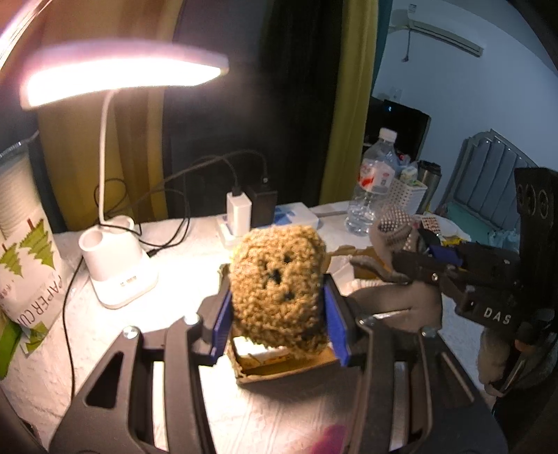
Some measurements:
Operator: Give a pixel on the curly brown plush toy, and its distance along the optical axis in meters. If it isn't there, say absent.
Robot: <277, 279>, 0.10 metres
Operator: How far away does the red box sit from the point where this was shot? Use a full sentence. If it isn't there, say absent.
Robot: absent
